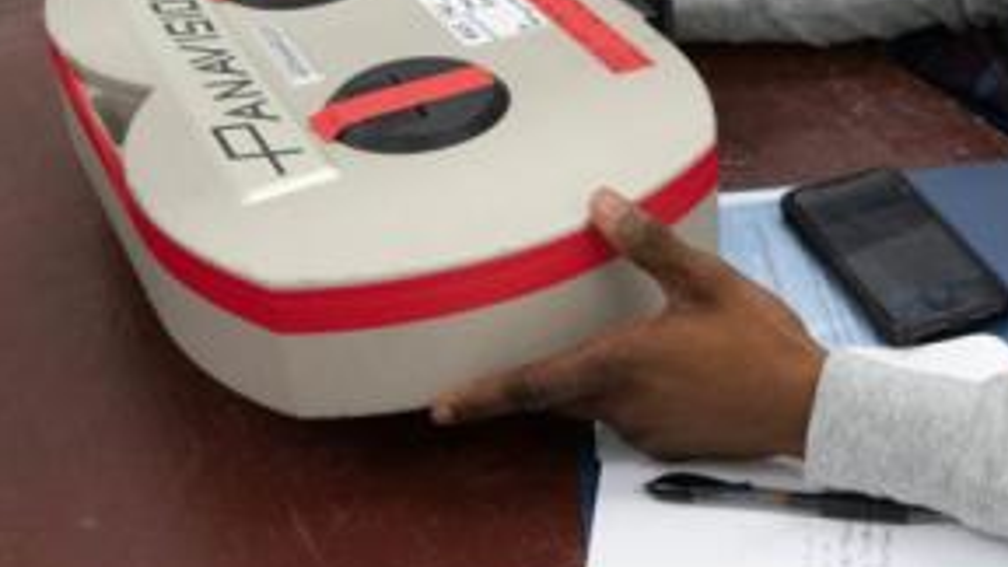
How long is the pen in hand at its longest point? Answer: approx. 0.5ft
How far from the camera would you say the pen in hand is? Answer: approx. 4.2ft
